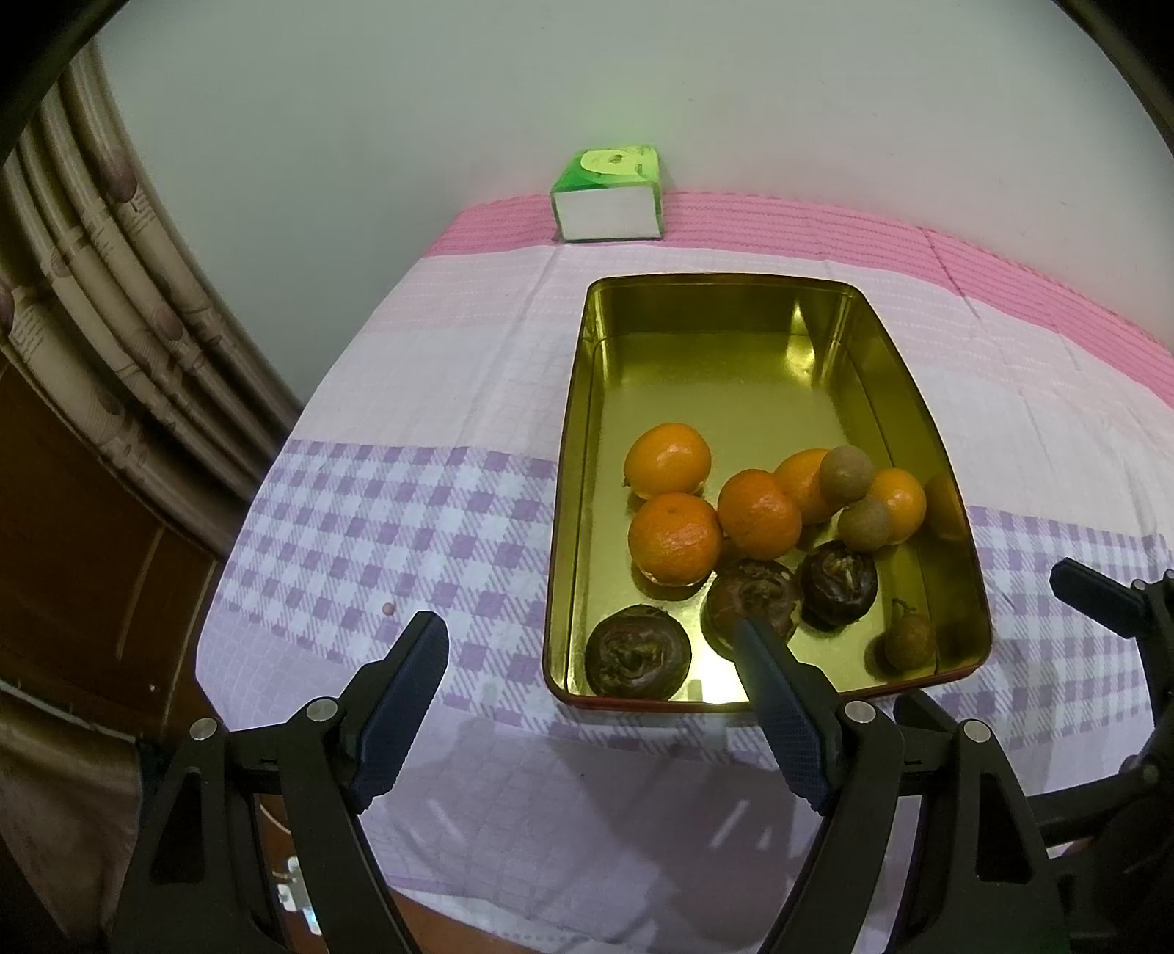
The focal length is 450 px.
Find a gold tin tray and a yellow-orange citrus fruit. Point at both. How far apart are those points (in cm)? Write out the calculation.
Gold tin tray: pixel (776, 365), depth ~ 25.9 cm
Yellow-orange citrus fruit: pixel (674, 534), depth ~ 17.6 cm
Offset in the image plane ~ 12.9 cm
Depth offset = 25.9 - 17.6 = 8.3 cm
Distance = sqrt(offset in the image plane**2 + depth offset**2) = sqrt(12.9**2 + 8.3**2) = 15.3 cm
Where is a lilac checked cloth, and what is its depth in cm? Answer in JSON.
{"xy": [556, 826], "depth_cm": 15.0}
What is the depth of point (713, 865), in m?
0.132
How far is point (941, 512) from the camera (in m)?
0.160
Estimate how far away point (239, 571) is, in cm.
23.8
